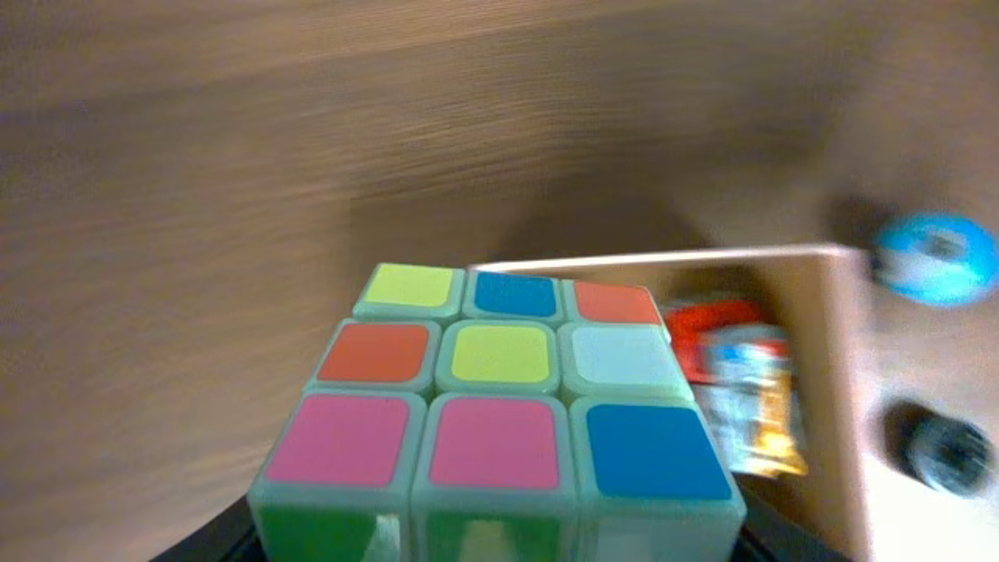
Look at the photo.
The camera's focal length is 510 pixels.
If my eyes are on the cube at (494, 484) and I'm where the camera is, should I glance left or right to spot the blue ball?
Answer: right
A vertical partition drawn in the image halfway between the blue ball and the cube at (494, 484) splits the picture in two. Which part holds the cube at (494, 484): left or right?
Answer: left
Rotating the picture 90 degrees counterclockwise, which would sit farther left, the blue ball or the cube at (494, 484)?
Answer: the blue ball
